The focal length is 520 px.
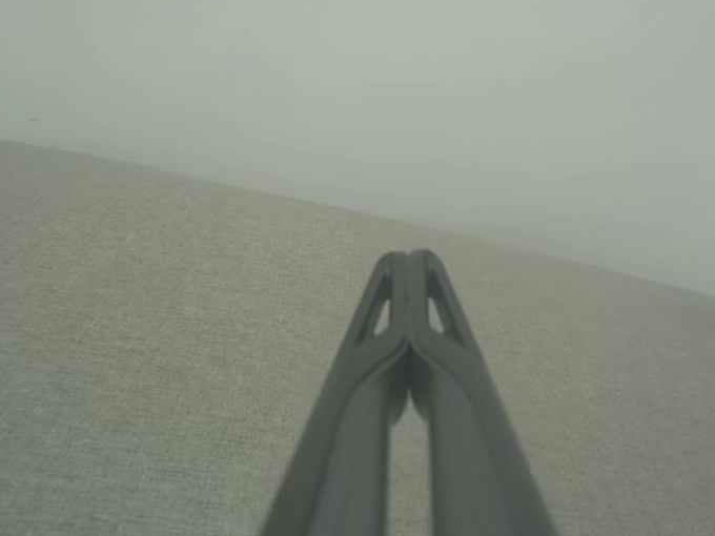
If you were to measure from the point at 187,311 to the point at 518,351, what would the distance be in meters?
0.209

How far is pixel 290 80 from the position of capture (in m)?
0.616

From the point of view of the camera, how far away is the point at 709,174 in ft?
2.135

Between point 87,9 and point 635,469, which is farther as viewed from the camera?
point 87,9

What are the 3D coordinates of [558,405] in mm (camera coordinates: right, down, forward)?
(122, 83, 308)

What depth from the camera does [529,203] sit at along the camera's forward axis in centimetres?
68.6

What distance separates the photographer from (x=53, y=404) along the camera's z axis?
248 millimetres

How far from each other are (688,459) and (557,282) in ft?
0.609

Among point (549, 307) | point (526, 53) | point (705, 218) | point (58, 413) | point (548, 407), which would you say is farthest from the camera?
point (705, 218)

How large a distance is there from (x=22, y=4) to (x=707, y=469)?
2.529ft

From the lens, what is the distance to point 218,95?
2.074ft

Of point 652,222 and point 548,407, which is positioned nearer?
point 548,407

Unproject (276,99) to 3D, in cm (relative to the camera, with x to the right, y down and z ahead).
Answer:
(-9.7, -20.5, 63.0)

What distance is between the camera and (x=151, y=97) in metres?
0.639

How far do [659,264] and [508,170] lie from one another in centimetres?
29.4

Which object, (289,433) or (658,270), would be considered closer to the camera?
(289,433)

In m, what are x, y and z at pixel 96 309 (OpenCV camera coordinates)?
(-0.140, 0.022, 0.301)

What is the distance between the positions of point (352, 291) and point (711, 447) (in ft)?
0.826

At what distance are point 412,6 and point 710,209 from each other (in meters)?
0.508

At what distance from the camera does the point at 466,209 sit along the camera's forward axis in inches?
27.41

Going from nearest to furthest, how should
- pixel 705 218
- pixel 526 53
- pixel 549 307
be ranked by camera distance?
pixel 549 307 < pixel 526 53 < pixel 705 218

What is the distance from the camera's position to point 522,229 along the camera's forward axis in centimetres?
70.9

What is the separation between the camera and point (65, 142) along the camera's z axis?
67.8 centimetres
